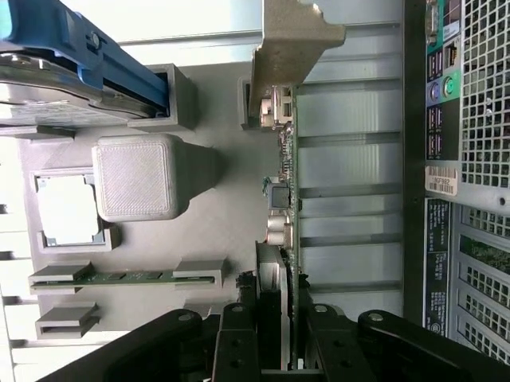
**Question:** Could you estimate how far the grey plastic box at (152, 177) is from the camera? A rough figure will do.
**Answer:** 4 inches

